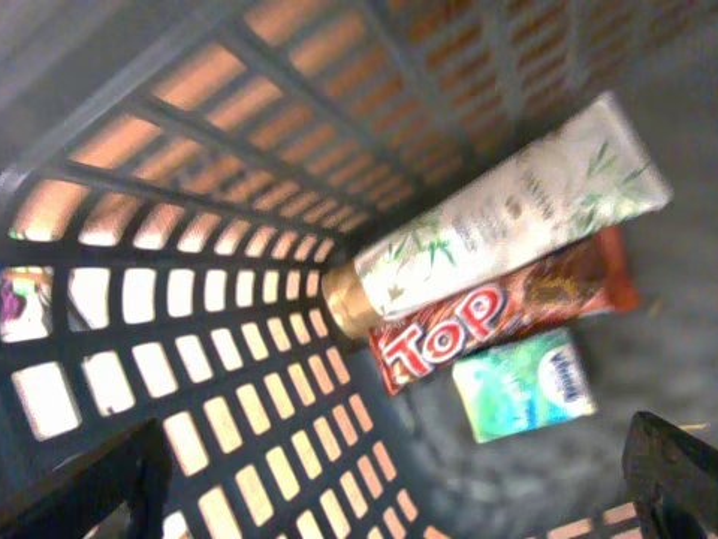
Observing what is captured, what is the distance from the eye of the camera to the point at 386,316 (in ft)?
1.043

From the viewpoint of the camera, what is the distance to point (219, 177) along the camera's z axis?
0.666 ft

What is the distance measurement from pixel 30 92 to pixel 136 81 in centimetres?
2.6

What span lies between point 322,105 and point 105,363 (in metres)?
0.131

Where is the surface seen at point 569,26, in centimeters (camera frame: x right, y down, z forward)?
(9.3, -10.8, 20.7)

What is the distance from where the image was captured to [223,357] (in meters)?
0.252

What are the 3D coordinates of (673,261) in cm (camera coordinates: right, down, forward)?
(19.0, -0.5, 27.7)

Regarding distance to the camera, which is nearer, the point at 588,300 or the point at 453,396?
the point at 588,300

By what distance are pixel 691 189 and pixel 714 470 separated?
0.262m

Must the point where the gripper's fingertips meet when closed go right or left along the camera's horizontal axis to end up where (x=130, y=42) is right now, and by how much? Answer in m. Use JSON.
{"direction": "left", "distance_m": 0.067}

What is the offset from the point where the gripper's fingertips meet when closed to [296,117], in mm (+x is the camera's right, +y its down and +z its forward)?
(-31, -91, 92)

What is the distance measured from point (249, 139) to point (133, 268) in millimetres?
78

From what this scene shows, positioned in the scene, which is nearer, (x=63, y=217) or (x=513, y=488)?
(x=63, y=217)

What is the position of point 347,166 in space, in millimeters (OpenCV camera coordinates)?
(-5, -50, 241)

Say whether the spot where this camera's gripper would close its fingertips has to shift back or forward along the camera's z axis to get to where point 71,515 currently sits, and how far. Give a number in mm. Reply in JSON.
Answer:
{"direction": "back", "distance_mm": 23}

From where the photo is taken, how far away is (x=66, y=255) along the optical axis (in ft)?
0.620

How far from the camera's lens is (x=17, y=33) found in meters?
0.121

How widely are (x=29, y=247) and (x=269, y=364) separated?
5.22 inches

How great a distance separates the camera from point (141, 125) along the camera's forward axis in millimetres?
160

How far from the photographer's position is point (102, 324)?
0.665ft

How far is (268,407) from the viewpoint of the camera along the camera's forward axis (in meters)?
0.262

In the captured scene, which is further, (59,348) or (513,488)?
(513,488)

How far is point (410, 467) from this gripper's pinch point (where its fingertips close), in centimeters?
26.1

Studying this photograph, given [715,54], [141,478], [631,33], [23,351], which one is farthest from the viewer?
[715,54]

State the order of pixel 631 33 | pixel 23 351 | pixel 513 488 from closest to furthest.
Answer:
pixel 23 351
pixel 631 33
pixel 513 488

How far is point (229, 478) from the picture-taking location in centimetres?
22.5

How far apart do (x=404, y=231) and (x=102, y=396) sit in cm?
18.1
